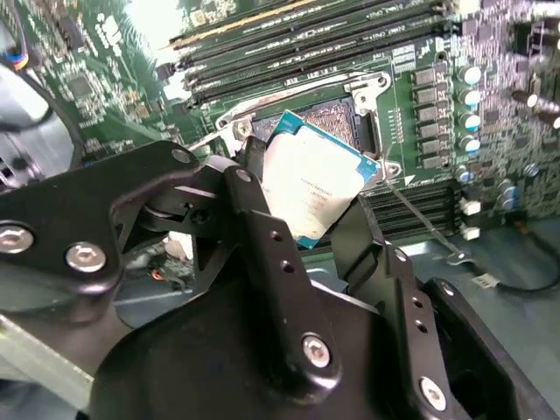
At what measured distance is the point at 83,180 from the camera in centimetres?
8.0

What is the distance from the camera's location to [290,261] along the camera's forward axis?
0.084 m

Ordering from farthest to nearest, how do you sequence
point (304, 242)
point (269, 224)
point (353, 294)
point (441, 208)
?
point (441, 208) > point (304, 242) > point (353, 294) > point (269, 224)

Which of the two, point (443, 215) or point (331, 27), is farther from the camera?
point (443, 215)

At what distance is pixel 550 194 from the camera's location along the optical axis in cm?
22.3

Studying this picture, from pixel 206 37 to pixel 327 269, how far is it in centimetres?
17.2

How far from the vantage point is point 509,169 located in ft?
0.708

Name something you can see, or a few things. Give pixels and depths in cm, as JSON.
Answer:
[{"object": "cpu", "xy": [311, 184], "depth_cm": 15.0}, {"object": "socket", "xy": [343, 118], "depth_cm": 20.2}]

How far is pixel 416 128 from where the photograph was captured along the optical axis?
205 mm

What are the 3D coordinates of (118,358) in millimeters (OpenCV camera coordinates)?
(-26, 25, 57)

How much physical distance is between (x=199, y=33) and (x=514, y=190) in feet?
0.701

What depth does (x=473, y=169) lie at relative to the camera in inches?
8.44

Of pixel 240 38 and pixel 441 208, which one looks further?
pixel 441 208

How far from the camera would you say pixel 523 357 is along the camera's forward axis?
16.8cm

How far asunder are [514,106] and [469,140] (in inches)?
1.18

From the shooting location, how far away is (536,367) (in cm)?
16.2

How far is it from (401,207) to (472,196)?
0.043 m

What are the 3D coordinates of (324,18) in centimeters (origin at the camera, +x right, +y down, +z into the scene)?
(2.3, -9.6, 17.5)
